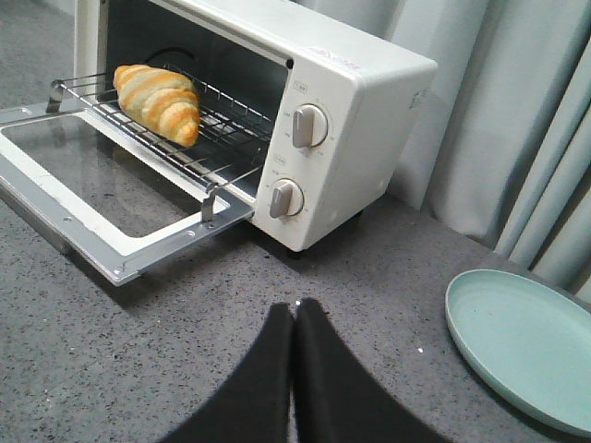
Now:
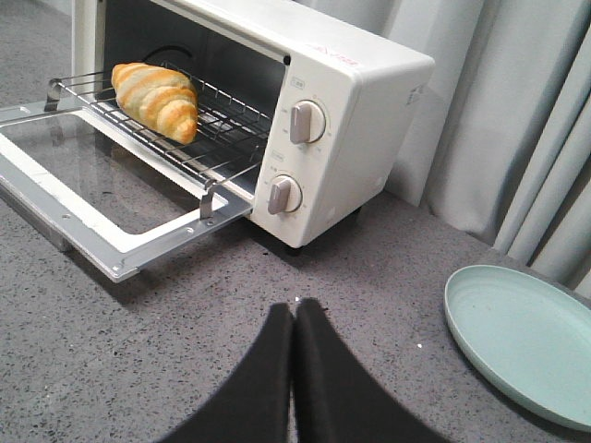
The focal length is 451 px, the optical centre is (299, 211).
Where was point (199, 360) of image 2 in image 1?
[199, 364]
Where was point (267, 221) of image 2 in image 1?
[268, 224]
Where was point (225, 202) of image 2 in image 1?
[227, 205]
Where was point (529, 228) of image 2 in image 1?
[531, 232]
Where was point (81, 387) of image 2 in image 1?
[81, 391]
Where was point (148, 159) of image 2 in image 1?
[149, 161]
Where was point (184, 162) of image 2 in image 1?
[186, 165]
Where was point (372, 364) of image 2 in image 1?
[373, 368]
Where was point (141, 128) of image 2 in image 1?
[144, 131]
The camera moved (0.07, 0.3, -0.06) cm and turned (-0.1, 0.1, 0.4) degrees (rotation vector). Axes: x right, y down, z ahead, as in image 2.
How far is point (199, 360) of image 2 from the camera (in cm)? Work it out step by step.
Same point in image 1: (199, 364)
Lens distortion: small
With the camera's turn undone = (199, 364) rotated by (0.1, -0.1, -0.4) degrees = (199, 364)
Parallax in y = 364 - 360 = 4 px, too small to triangulate
Depth ~ 34.5 cm
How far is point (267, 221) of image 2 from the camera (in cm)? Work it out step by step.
Same point in image 1: (268, 224)
Lens distortion: small
With the camera's turn undone = (268, 224) rotated by (0.1, -0.1, -0.4) degrees = (267, 223)
Parallax in y = 223 - 221 = 2 px, too small to triangulate
Depth ~ 45.5 cm
